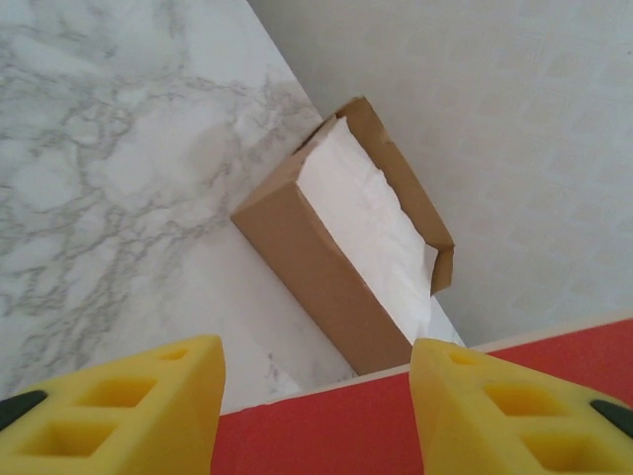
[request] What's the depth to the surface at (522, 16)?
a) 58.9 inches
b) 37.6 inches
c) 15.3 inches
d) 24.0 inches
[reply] c
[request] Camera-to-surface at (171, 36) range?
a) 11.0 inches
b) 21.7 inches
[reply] a
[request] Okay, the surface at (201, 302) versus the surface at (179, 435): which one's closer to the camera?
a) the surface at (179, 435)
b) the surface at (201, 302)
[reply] a
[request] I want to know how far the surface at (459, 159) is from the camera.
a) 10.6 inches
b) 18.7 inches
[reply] b
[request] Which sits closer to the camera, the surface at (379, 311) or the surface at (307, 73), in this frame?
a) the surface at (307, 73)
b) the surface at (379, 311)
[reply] b
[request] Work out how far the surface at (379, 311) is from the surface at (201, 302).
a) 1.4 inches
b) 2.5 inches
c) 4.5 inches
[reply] c
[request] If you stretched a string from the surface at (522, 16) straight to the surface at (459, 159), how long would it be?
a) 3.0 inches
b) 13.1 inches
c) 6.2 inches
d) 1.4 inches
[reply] c
